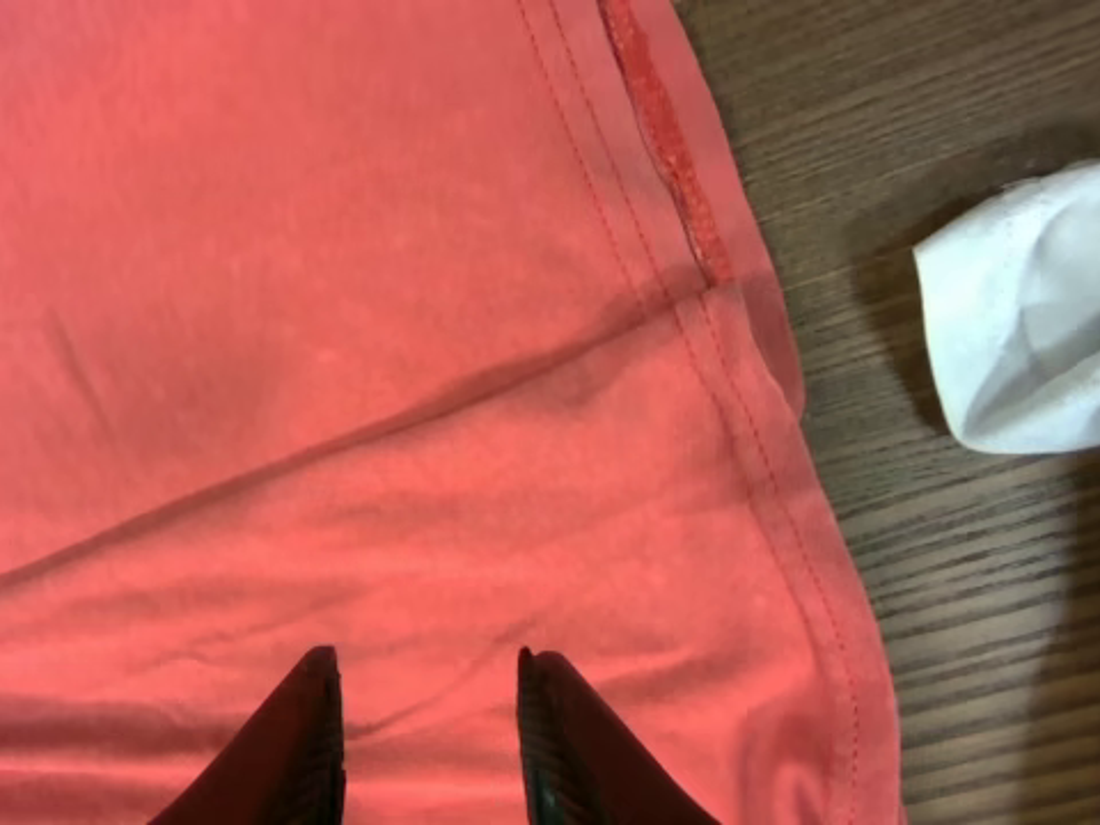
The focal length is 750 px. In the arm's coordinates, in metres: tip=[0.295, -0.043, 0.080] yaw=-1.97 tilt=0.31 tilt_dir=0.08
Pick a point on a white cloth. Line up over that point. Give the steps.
White cloth: pixel (1053, 271)
Where the gripper would land: (502, 496)
Offset right in the image ≈ 0.113 m
Offset up in the image ≈ 0.054 m
Image right, in the arm's axes = (cos(yaw), sin(yaw)) = (cos(-1.97), sin(-1.97)) = (-0.389, -0.921)
Image up, in the arm's axes = (-sin(yaw), cos(yaw)) = (0.921, -0.389)
Move = offset right * image right + offset up * image up = 0.113 * (-0.389, -0.921) + 0.054 * (0.921, -0.389) = (0.006, -0.125) m
Goal = tip + move = (0.295, -0.043) + (0.006, -0.125) = (0.301, -0.168) m
Distance to move = sqrt(0.006^2 + (-0.125)^2) = 0.125 m
Lined up already (within 0.02 m)? 0.125 >= 0.02, so no
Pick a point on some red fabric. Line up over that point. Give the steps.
Red fabric: pixel (257, 351)
Where the gripper would land: (502, 496)
Offset right in the image ≈ -0.062 m
Offset up in the image ≈ 0.034 m
Image right, in the arm's axes = (cos(yaw), sin(yaw)) = (cos(-1.97), sin(-1.97)) = (-0.389, -0.921)
Image up, in the arm's axes = (-sin(yaw), cos(yaw)) = (0.921, -0.389)
Move = offset right * image right + offset up * image up = -0.062 * (-0.389, -0.921) + 0.034 * (0.921, -0.389) = (0.055, 0.044) m
Goal = tip + move = (0.295, -0.043) + (0.055, 0.044) = (0.350, 0.001) m
Distance to move = sqrt(0.055^2 + 0.044^2) = 0.070 m
Lined up already (within 0.02 m)? 0.070 >= 0.02, so no
